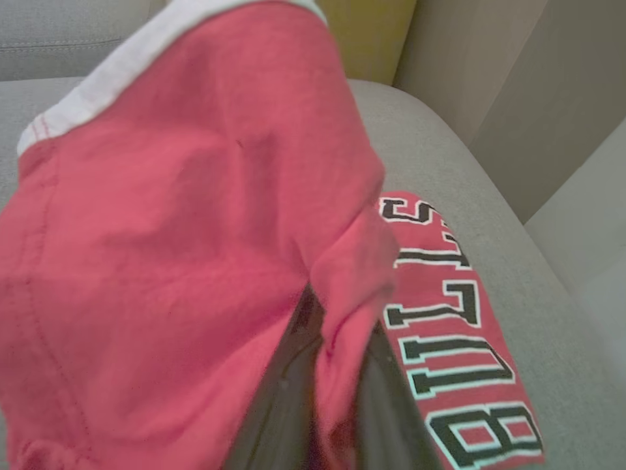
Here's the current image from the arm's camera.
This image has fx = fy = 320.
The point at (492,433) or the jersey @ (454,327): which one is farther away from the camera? jersey @ (454,327)
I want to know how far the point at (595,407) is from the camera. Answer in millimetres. 161
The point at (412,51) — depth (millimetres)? 473
